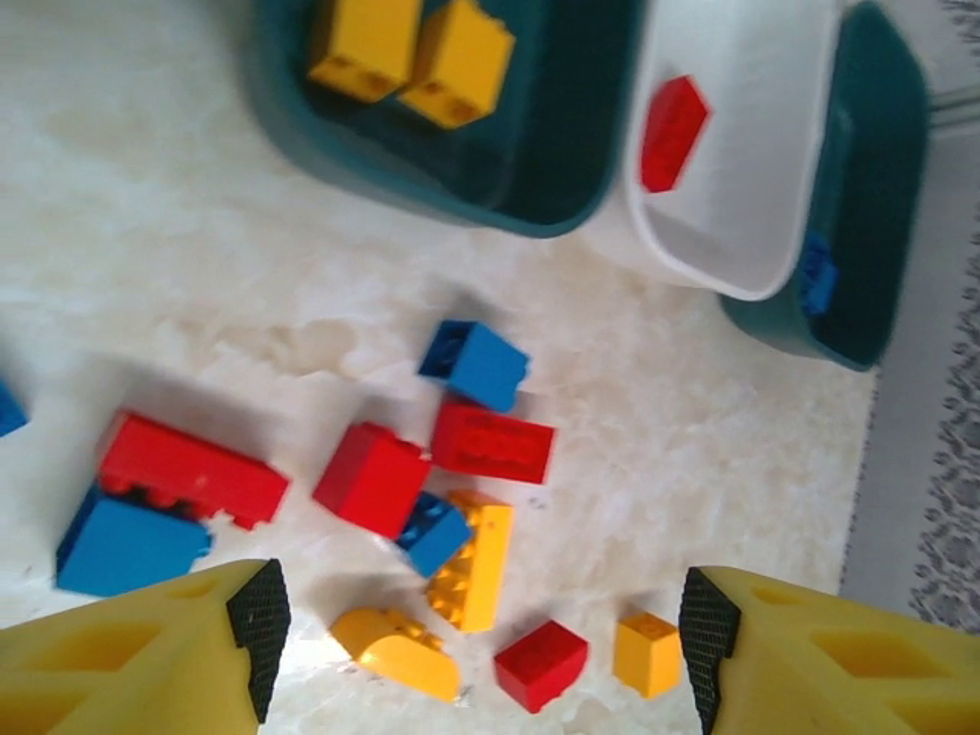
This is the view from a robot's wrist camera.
fingers to the chunky blue brick at [478, 363] forward along the approach axis: 0.187 m.
fingertips to the yellow brick at [362, 45]: 0.218 m.
end effector to the chunky yellow-orange plastic brick at [464, 588] axial: 0.148 m.
lateral gap from the fingertips to the chunky yellow-orange plastic brick at [464, 588]: Left: 0.009 m.
hand lateral shift for the chunky blue brick at [478, 363]: Left: 0.003 m.
